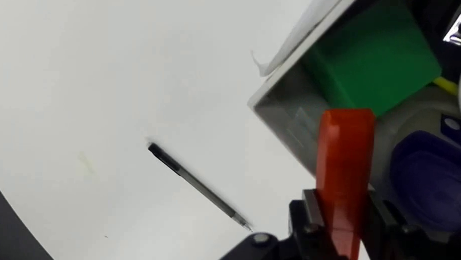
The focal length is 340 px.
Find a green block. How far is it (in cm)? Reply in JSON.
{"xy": [370, 62], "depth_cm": 17.6}
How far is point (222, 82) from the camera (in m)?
0.294
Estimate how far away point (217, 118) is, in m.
0.321
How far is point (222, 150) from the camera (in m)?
0.344
